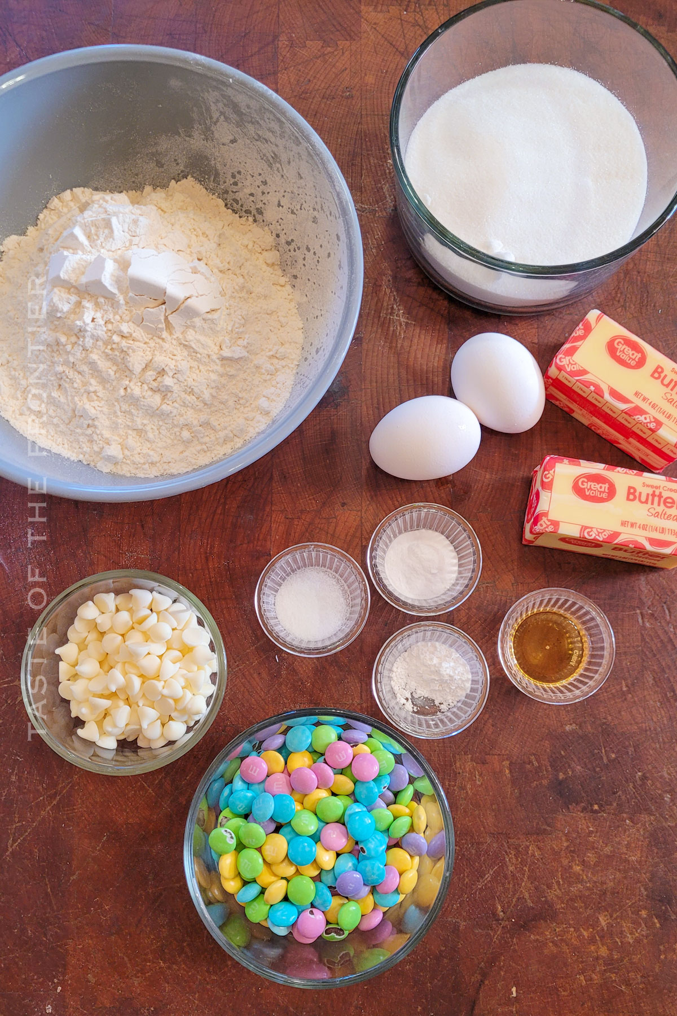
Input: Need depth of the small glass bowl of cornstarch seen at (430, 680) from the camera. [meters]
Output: 0.456 m.
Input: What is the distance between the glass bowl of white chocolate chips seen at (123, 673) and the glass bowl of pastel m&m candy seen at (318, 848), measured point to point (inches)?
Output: 4.9 in.
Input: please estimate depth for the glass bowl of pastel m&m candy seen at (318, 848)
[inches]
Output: 16.4 in.
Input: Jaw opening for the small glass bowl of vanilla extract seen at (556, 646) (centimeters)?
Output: 6.0 cm.
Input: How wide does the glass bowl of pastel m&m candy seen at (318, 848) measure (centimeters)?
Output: 13.1 cm.
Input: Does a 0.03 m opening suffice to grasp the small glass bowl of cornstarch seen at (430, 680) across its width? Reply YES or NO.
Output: NO.
